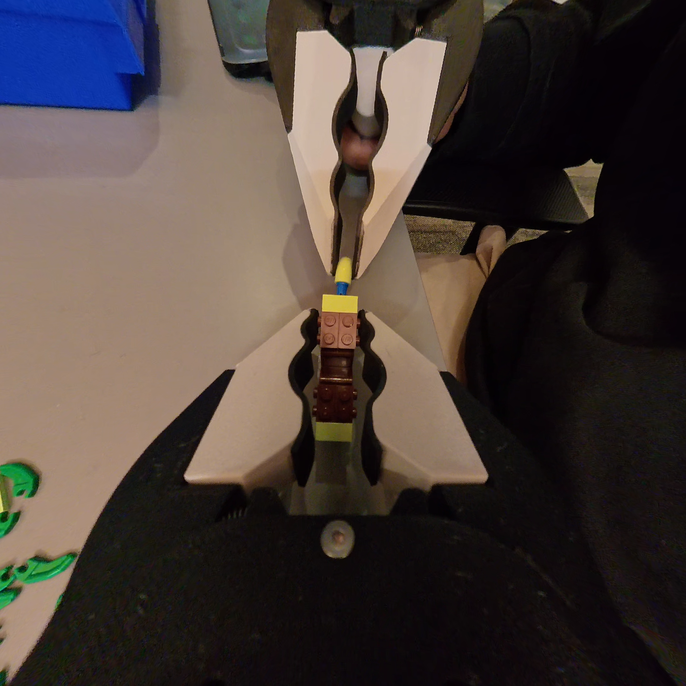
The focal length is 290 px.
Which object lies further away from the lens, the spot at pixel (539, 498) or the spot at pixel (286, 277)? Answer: the spot at pixel (286, 277)
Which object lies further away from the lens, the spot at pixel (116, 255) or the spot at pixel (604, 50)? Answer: the spot at pixel (604, 50)
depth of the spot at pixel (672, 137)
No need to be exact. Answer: 6 inches
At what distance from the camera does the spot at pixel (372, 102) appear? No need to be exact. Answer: 6 inches
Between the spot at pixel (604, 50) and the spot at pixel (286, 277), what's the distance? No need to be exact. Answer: 12 inches
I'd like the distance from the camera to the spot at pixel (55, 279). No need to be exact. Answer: 6 inches
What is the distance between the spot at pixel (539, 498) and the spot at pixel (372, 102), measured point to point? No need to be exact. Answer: 7 inches
